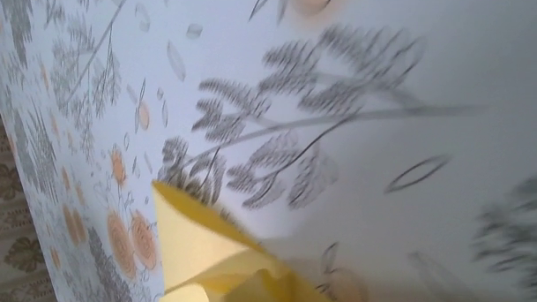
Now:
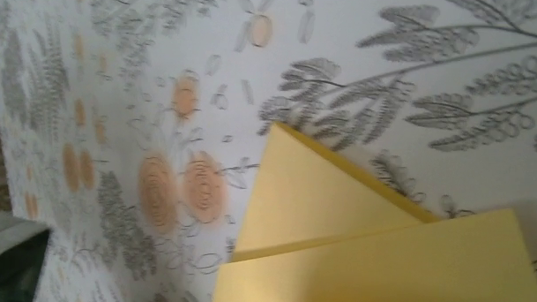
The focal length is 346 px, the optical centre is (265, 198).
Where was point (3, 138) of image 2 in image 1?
[27, 199]
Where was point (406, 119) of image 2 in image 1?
[227, 185]
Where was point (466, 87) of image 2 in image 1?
[250, 160]
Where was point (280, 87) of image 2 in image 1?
[163, 160]
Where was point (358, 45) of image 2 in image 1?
[192, 128]
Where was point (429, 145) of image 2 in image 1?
[243, 204]
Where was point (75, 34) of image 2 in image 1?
[50, 114]
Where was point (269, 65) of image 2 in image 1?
[154, 143]
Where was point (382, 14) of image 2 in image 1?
[198, 105]
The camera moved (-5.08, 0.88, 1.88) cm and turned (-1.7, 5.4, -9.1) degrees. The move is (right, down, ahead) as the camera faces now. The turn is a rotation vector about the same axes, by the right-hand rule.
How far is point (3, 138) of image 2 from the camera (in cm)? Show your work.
Same point in image 1: (27, 199)
Lens distortion: small
With the camera's turn undone = (27, 199) rotated by (1.7, -5.4, 9.1) degrees = (-21, 145)
Shift in x = -21 − 3 = -24 px
Pixels from centre = -21 − 265 = -286 px
Depth = (focal length × move right − pixels from centre × move ahead) / shift = (346 × (-5.08) − (-286) × 1.88) / (-24) = (-1757.68 − (-537.68)) / (-24) = -1220 / (-24) = 50.8 cm
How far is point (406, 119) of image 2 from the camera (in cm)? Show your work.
Same point in image 1: (227, 185)
Lens distortion: small
With the camera's turn undone = (227, 185) rotated by (1.7, -5.4, 9.1) degrees = (197, 166)
Shift in x = 197 − 406 = -209 px
Pixels from centre = 197 − 265 = -68 px
Depth = (focal length × move right − pixels from centre × move ahead) / shift = (346 × (-5.08) − (-68) × 1.88) / (-209) = (-1757.68 − (-127.84)) / (-209) = -1629.84 / (-209) = 7.8 cm
